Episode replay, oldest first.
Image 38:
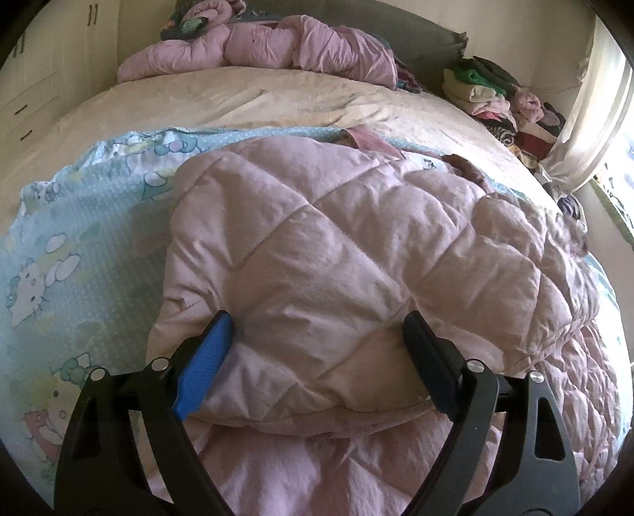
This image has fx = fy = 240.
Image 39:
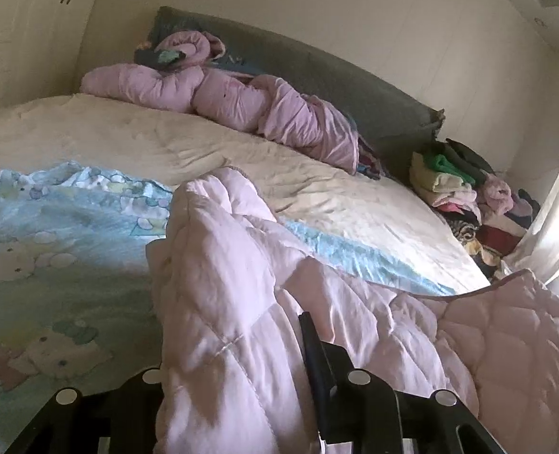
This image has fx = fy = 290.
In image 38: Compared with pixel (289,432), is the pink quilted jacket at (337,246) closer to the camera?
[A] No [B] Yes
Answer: A
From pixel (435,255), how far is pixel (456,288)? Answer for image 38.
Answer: 2.1 centimetres
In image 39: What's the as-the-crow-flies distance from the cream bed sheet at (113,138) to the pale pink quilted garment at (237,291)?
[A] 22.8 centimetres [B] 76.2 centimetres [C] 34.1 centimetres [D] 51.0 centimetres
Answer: B
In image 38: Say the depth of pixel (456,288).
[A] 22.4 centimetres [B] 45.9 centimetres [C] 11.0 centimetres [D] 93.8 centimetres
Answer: C
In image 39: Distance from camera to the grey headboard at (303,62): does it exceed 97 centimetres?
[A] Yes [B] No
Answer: A
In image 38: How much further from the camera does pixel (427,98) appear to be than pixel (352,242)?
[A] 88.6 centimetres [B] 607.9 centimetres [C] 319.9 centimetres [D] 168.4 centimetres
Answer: A
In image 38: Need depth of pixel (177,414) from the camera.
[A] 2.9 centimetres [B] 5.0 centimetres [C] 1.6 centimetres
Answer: B
